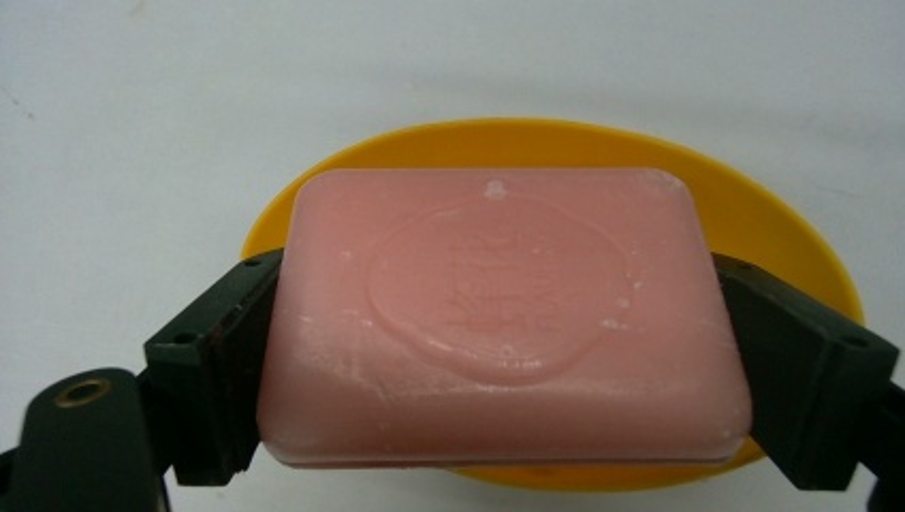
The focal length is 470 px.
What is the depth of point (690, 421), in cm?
6.4
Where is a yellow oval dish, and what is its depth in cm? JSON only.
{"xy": [756, 229], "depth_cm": 9.7}
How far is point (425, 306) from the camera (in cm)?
7.1
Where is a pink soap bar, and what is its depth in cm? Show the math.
Pixel: (500, 329)
Edges: (274, 317), (726, 317)
Apparent size = 726 − 274 = 452 px
True size ≈ 7.1 cm
Depth = focal length × true size ÷ apparent size = 470 × 7.1 ÷ 452 = 7.4 cm
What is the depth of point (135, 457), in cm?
5.1
